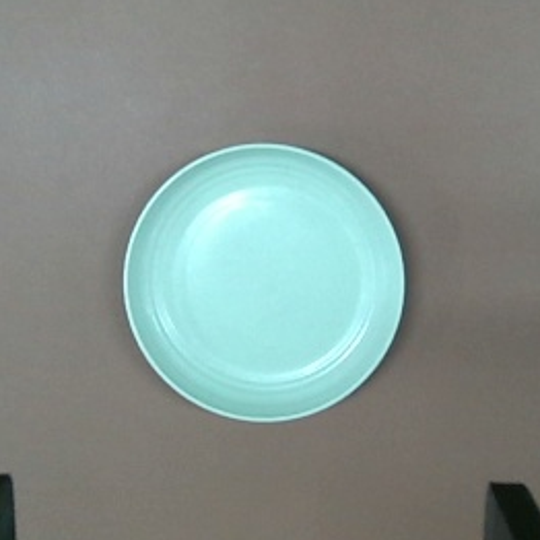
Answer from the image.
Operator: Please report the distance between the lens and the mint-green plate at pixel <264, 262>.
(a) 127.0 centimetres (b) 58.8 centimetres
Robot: b
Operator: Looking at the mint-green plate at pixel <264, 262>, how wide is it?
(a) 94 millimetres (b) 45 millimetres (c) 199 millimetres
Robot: c
